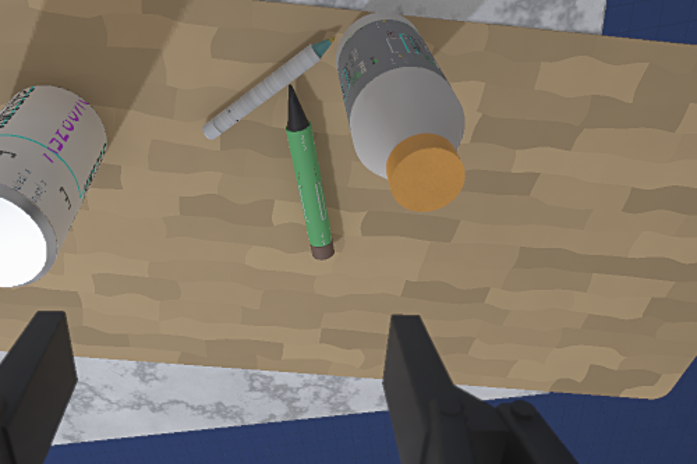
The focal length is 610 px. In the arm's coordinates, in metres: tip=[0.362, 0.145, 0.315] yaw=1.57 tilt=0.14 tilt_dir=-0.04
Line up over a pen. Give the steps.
Pen: pixel (266, 88)
Where the gripper would land: (254, 44)
Offset right in the picture ≈ 0.008 m
Offset up in the picture ≈ -0.023 m
Picture right, in the arm's axes = (cos(yaw), sin(yaw)) = (cos(1.57), sin(1.57)) = (0.001, 1.000)
Picture up, in the arm's axes = (-sin(yaw), cos(yaw)) = (-1.000, 0.001)
Move = offset right × picture right + offset up × picture up = 0.008 × (0.001, 1.000) + (-0.023) × (-1.000, 0.001) = (0.023, 0.008) m
Goal = tip + move = (0.362, 0.145) + (0.023, 0.008) = (0.385, 0.153) m
Length of the move = √(0.023² + 0.008²) = 0.024 m
Already lined up (within 0.02 m)? 0.024 ≥ 0.02, so no
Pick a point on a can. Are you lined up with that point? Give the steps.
Can: pixel (16, 188)
Where the gripper would land: (254, 44)
Offset right in the picture ≈ -0.109 m
Offset up in the picture ≈ -0.031 m
Picture right, in the arm's axes = (cos(yaw), sin(yaw)) = (cos(1.57), sin(1.57)) = (0.001, 1.000)
Picture up, in the arm's axes = (-sin(yaw), cos(yaw)) = (-1.000, 0.001)
Move = offset right × picture right + offset up × picture up = -0.109 × (0.001, 1.000) + (-0.031) × (-1.000, 0.001) = (0.031, -0.109) m
Goal = tip + move = (0.362, 0.145) + (0.031, -0.109) = (0.393, 0.036) m
Length of the move = √(0.031² + (-0.109)²) = 0.113 m
Lined up (within 0.02 m)? 0.113 ≥ 0.02, so no
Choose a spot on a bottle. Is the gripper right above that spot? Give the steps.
Bottle: pixel (402, 110)
Where the gripper would land: (254, 44)
Offset right in the picture ≈ 0.067 m
Offset up in the picture ≈ 0.011 m (as if seen from straight overhead; perspective puts the point's pixel below the landing spot)
Picture right, in the arm's axes = (cos(yaw), sin(yaw)) = (cos(1.57), sin(1.57)) = (0.001, 1.000)
Picture up, in the arm's axes = (-sin(yaw), cos(yaw)) = (-1.000, 0.001)
Move = offset right × picture right + offset up × picture up = 0.067 × (0.001, 1.000) + 0.011 × (-1.000, 0.001) = (-0.011, 0.067) m
Goal = tip + move = (0.362, 0.145) + (-0.011, 0.067) = (0.351, 0.212) m
Length of the move = √((-0.011)² + 0.067²) = 0.068 m
Lined up (within 0.02 m)? 0.068 ≥ 0.02, so no
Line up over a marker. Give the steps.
Marker: pixel (308, 179)
Where the gripper would land: (254, 44)
Offset right in the picture ≈ 0.036 m
Offset up in the picture ≈ -0.082 m
Picture right, in the arm's axes = (cos(yaw), sin(yaw)) = (cos(1.57), sin(1.57)) = (0.001, 1.000)
Picture up, in the arm's axes = (-sin(yaw), cos(yaw)) = (-1.000, 0.001)
Move = offset right × picture right + offset up × picture up = 0.036 × (0.001, 1.000) + (-0.082) × (-1.000, 0.001) = (0.082, 0.036) m
Goal = tip + move = (0.362, 0.145) + (0.082, 0.036) = (0.444, 0.181) m
Length of the move = √(0.082² + 0.036²) = 0.090 m
Already lined up (within 0.02 m)? 0.090 ≥ 0.02, so no
